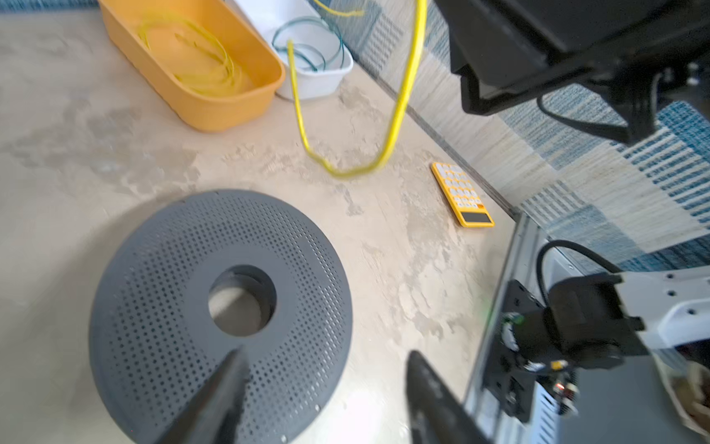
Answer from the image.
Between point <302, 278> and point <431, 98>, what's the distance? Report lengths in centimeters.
The direct distance between point <302, 278> and point <431, 98> works out to 55.4 centimeters.

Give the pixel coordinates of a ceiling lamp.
I can't see the ceiling lamp here.

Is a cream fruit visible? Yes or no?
no

